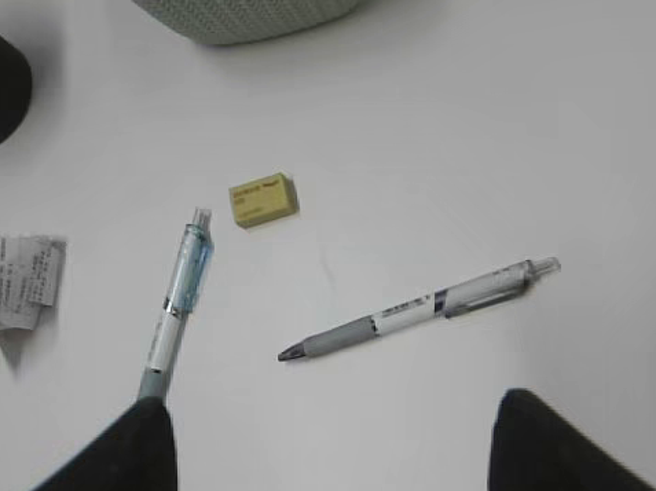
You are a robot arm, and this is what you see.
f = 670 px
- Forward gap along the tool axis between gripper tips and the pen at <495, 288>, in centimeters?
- 19.9cm
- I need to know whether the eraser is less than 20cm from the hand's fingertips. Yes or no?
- No
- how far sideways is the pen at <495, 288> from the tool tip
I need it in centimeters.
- Right 8.2cm
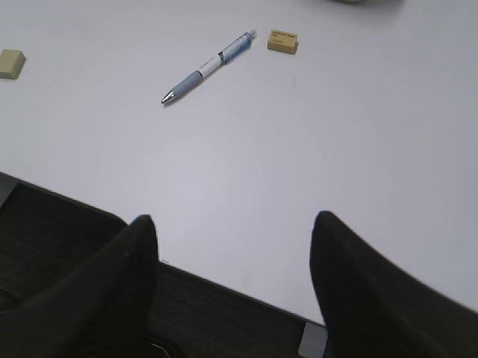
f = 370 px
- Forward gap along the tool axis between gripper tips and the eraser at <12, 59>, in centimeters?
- 32.5cm
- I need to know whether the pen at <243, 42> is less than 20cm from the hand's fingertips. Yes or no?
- No
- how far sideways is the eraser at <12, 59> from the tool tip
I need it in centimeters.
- Left 24.1cm
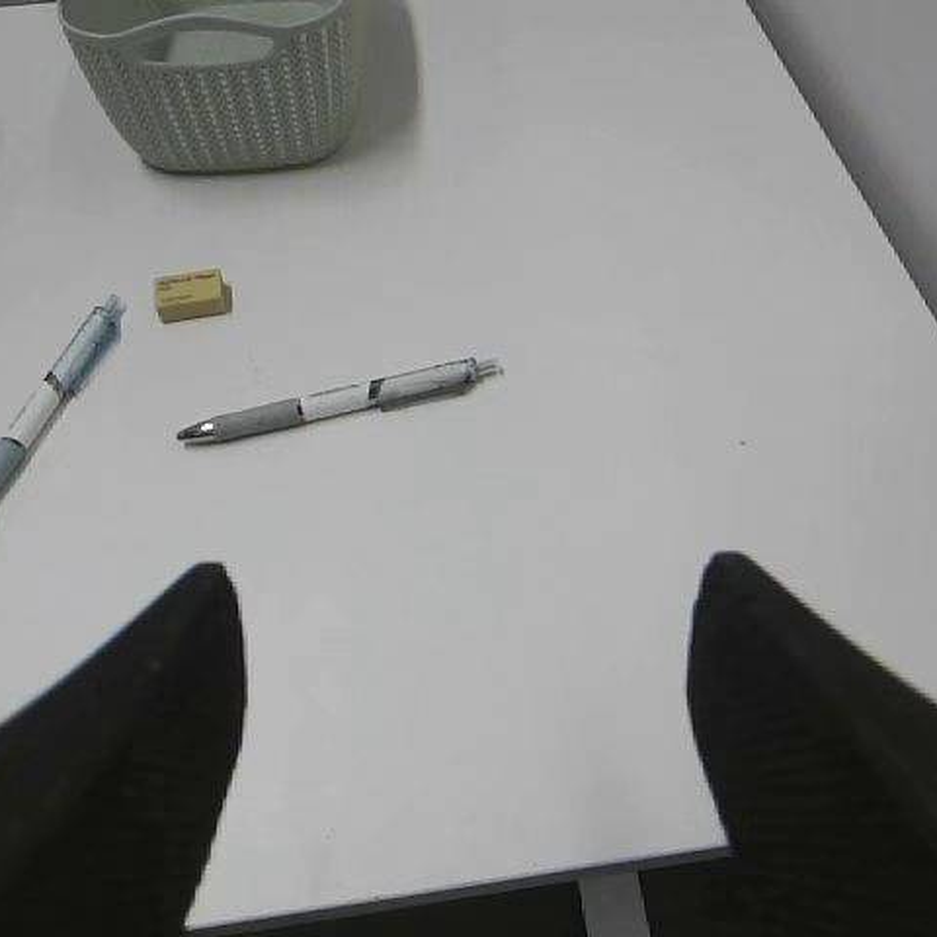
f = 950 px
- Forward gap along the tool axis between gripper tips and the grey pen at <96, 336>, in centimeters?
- 33.3cm
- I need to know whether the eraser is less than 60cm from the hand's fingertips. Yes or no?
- Yes
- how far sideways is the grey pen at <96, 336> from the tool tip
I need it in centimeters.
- Left 16.9cm
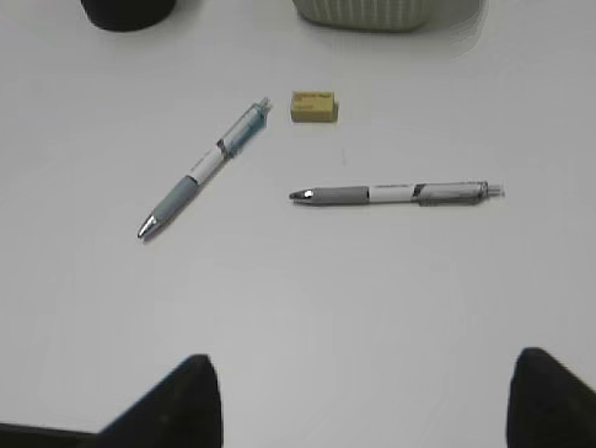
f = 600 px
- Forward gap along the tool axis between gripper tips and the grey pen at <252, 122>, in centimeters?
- 35.4cm
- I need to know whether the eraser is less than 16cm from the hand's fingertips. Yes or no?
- No
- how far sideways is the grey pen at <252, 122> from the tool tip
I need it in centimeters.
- Left 7.8cm
